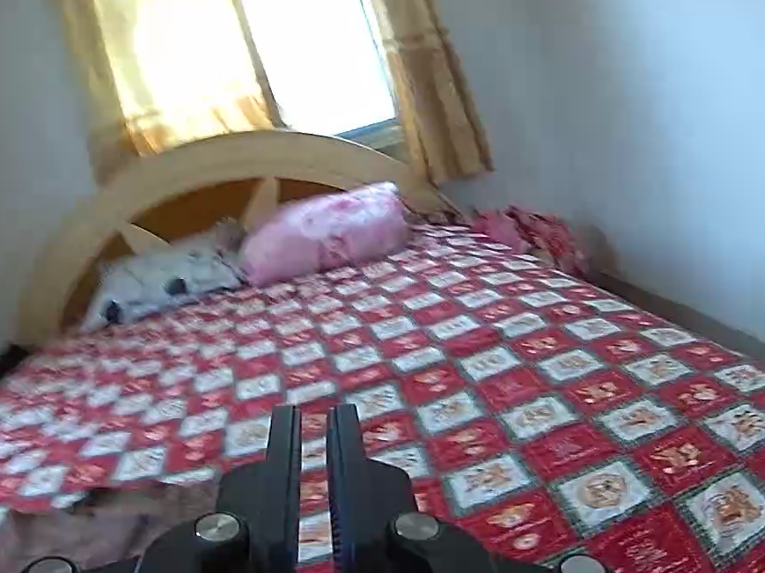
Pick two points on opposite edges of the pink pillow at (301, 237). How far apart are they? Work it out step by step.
Real size: about 55.8 cm
Edge pixels: (241, 252), (405, 214)
Apparent size = sqrt((405 - 241)^2 + (252 - 214)^2) = 168 px
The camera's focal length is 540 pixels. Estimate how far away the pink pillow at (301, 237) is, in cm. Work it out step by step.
Distance = focal length * real size / apparent size = 540 * 55.8 / 168 = 179.4 cm
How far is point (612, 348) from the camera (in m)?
0.703
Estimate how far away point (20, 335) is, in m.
2.148
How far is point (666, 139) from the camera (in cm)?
142.2
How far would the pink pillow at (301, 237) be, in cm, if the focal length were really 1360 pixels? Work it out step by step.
Distance = focal length * real size / apparent size = 1360 * 55.8 / 168 = 451.7 cm
